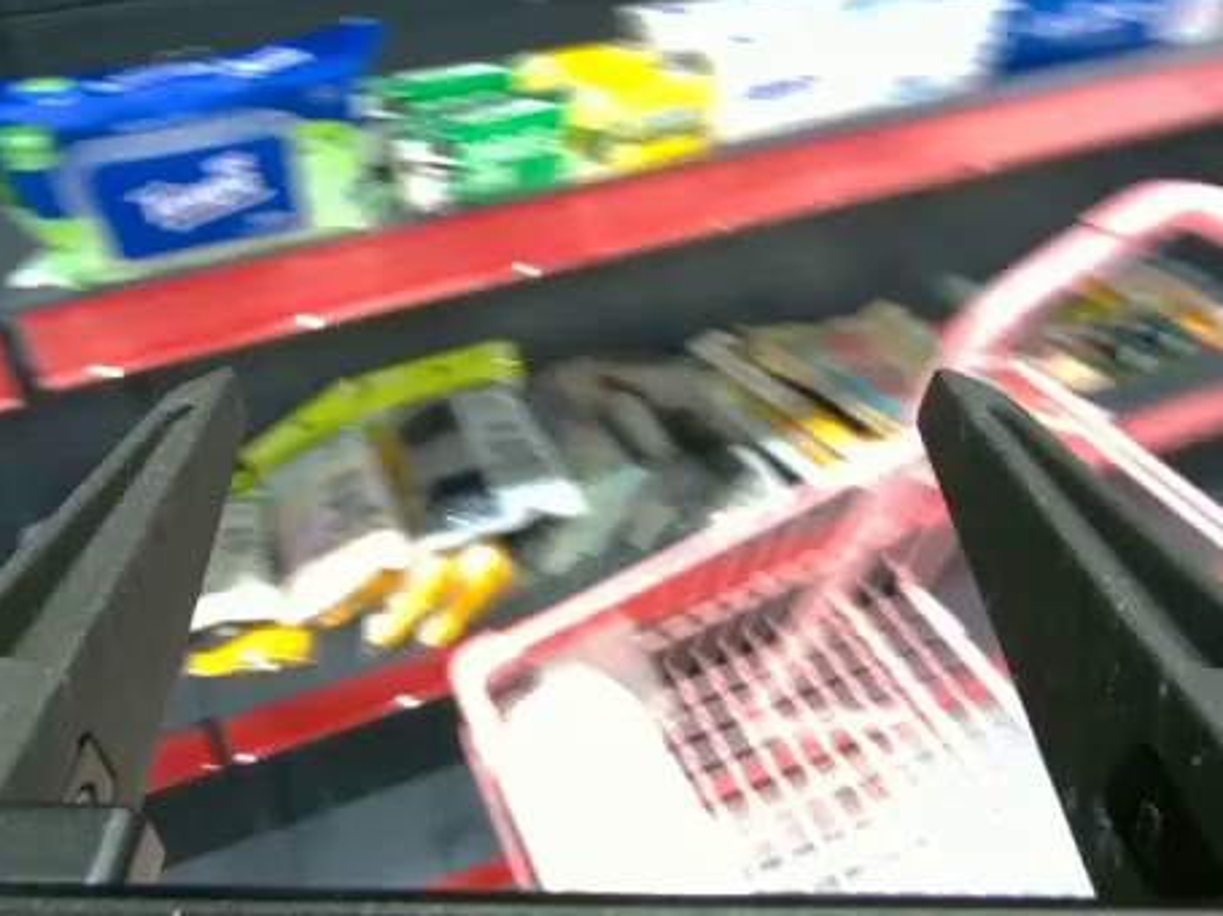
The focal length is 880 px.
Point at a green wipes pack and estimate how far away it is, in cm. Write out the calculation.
Location: (168, 160)
Endpoints: (151, 67), (178, 253)
Size in pixels = sqrt((178 - 151)^2 + (253 - 67)^2) = 188 px
Physical size ≈ 9.0 cm
Depth = focal length * physical size / size in pixels = 880 * 9.0 / 188 = 42.1 cm
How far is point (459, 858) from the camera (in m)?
1.03
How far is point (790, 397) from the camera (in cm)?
93.3
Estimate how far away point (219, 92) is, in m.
0.41
